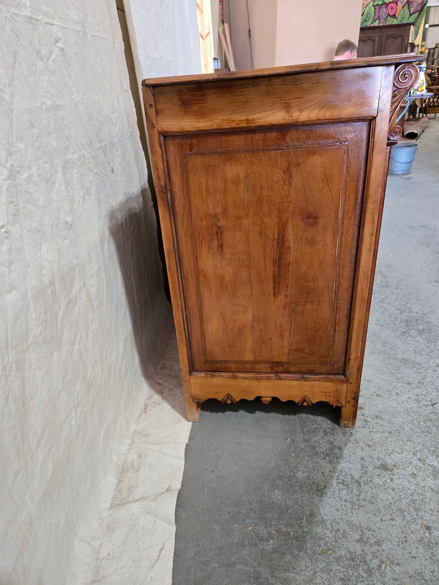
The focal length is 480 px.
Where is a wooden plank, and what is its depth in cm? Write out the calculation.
Location: (366, 247)
Edges: (349, 425), (390, 65)
Size in pixels = √((390 − 349)² + (425 − 65)²) = 362 px
Physical size ≈ 94.2 cm
Distance = focal length × physical size / size in pixels = 480 × 94.2 / 362 = 124.9 cm
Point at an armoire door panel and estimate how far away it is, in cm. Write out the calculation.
Location: (269, 244)
Edges: (263, 371), (272, 128)
Size in pixels = √((272 − 263)² + (371 − 128)²) = 243 px
Physical size ≈ 64.6 cm
Distance = focal length × physical size / size in pixels = 480 × 64.6 / 243 = 127.6 cm
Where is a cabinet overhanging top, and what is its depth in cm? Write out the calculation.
Location: (287, 69)
Edges: (142, 83), (425, 57)
Size in pixels = √((425 − 142)² + (83 − 57)²) = 284 px
Physical size ≈ 63.4 cm
Distance = focal length × physical size / size in pixels = 480 × 63.4 / 284 = 107.2 cm
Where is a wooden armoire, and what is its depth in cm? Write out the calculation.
Location: (274, 224)
Edges: (262, 399), (286, 69)
Size in pixels = √((286 − 262)² + (399 − 69)²) = 331 px
Physical size ≈ 86.2 cm
Distance = focal length × physical size / size in pixels = 480 × 86.2 / 331 = 125.0 cm
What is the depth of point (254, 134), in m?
1.157
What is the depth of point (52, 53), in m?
1.112
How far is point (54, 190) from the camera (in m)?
1.121
